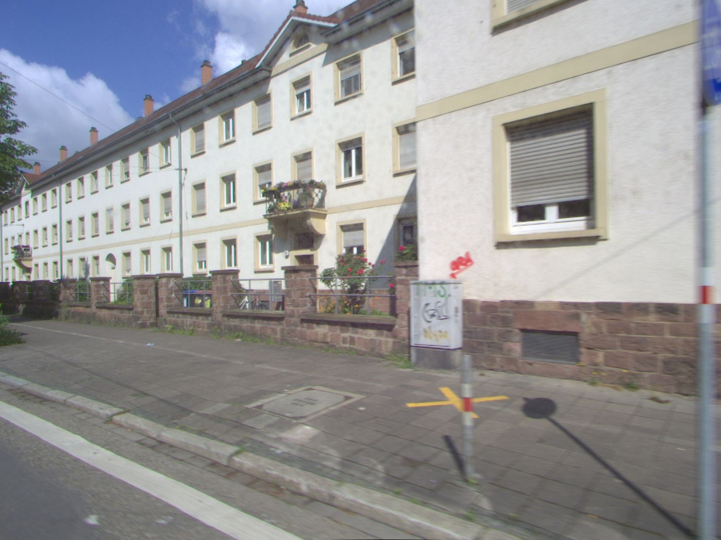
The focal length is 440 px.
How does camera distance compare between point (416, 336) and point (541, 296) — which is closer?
point (541, 296)

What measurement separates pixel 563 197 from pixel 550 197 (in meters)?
0.17

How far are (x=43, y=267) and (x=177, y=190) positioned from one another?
25.3m

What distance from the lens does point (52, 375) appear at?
762 cm

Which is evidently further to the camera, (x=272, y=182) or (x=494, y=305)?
(x=272, y=182)

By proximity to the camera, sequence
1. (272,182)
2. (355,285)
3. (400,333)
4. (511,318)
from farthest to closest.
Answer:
(272,182)
(355,285)
(400,333)
(511,318)

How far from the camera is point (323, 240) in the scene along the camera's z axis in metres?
17.5

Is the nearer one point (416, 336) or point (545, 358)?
point (545, 358)

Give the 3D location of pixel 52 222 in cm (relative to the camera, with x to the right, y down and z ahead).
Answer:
(-2671, -400, 4018)

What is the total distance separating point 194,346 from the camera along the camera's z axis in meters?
9.86

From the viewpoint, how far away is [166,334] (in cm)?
1223

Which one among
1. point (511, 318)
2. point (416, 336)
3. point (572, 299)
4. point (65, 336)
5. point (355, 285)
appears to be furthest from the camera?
point (65, 336)

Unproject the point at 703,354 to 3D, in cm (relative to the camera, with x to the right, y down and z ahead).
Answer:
(374, 89, 461)

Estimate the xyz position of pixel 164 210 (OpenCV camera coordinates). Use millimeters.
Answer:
(-11341, -3328, 26479)

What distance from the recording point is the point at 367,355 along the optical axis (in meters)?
7.84

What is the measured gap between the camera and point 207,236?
23.2 meters

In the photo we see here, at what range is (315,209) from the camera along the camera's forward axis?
16705 millimetres

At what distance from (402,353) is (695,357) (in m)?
4.02

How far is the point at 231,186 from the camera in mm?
22046

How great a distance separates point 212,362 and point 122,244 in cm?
2599

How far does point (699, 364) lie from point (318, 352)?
5970 mm

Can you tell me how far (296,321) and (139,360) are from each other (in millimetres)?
2976

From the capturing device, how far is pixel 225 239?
866 inches
